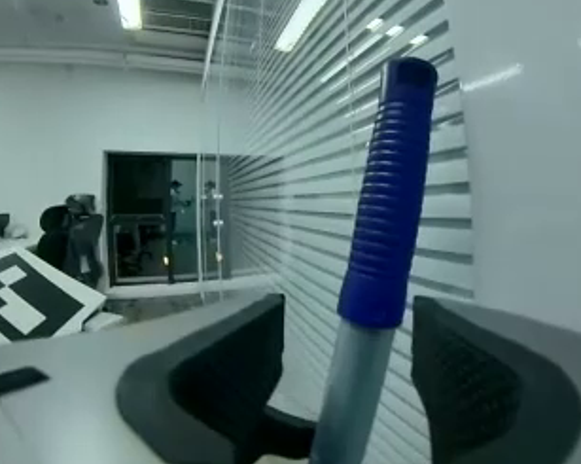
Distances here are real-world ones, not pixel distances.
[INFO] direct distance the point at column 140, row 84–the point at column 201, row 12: 4.2ft.
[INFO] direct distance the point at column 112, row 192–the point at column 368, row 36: 14.0ft.
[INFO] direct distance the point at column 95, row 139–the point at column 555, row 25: 14.3ft.
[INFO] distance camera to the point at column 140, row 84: 11.0ft.
